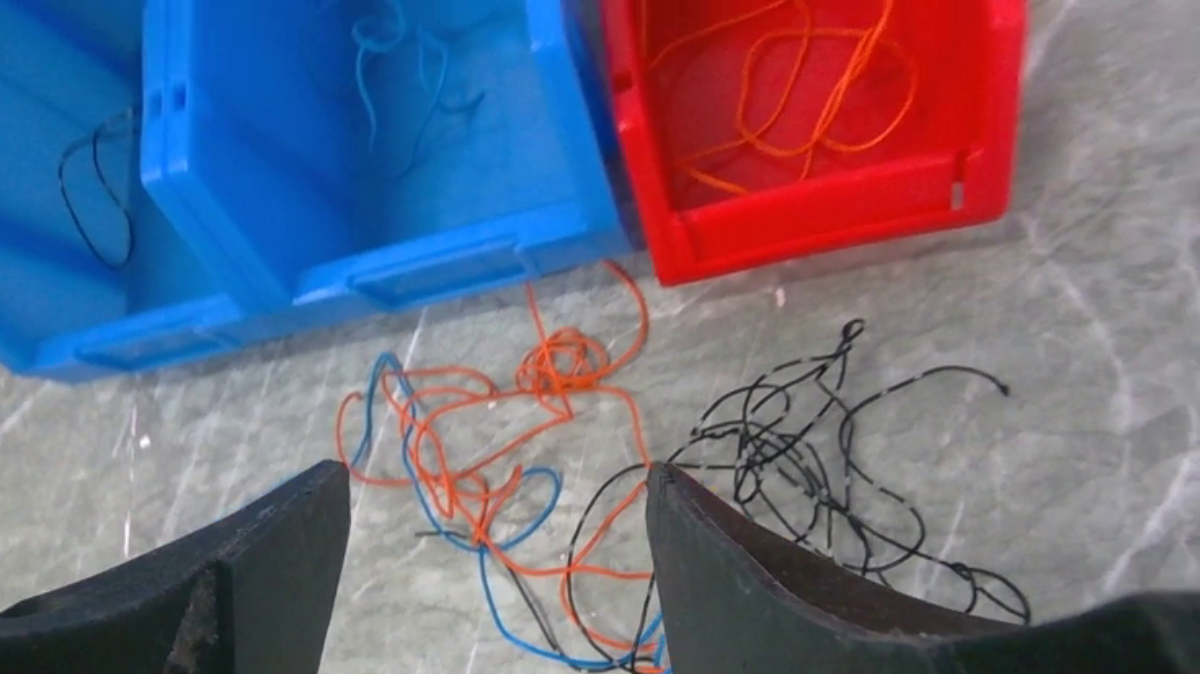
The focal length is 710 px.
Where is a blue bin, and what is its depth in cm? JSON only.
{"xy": [376, 150], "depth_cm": 36.3}
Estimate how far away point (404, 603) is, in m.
0.31
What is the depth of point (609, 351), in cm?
30.5
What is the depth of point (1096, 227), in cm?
25.3
